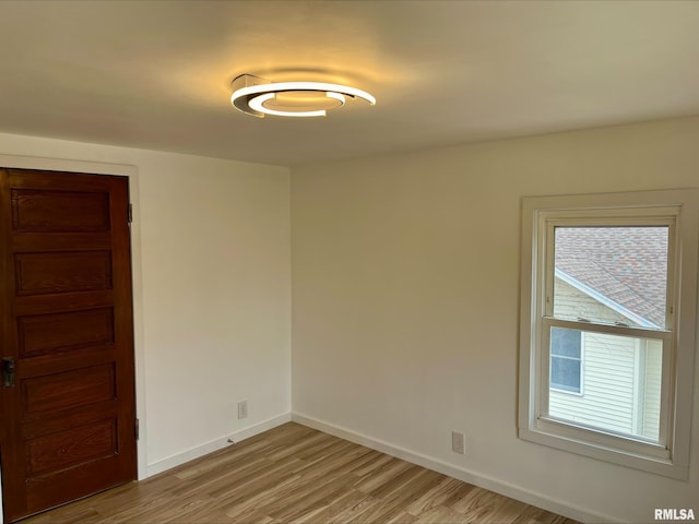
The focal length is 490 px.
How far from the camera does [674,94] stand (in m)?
2.01

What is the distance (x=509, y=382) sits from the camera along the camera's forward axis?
310cm

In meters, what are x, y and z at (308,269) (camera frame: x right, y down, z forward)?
(-0.36, 0.06, 4.25)

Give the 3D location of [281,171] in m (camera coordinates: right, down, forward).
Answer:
(-0.60, -0.79, 4.24)

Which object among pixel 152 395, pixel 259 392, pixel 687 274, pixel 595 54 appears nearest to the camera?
pixel 595 54

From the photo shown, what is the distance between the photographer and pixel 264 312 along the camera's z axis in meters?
4.20

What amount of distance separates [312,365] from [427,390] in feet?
3.84

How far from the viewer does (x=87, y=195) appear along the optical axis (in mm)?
3084

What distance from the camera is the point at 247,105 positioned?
1.91 meters

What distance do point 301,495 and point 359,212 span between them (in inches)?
81.5

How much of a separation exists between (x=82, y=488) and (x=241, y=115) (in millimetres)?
2601

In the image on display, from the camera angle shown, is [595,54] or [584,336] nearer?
[595,54]

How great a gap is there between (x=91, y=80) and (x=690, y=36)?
196cm

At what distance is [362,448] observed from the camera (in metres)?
3.89

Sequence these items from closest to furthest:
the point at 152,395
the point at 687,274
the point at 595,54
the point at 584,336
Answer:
the point at 595,54
the point at 687,274
the point at 584,336
the point at 152,395

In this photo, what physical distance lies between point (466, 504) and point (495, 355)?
948 millimetres

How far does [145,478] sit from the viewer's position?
11.1 ft

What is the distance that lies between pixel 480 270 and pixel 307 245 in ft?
5.35

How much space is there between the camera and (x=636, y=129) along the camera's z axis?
2570 mm

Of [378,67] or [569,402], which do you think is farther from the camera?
[569,402]

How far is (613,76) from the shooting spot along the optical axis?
1768 millimetres

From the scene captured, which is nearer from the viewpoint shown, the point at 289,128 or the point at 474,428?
the point at 289,128

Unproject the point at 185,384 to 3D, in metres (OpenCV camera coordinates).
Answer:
(-1.23, 0.92, 3.63)
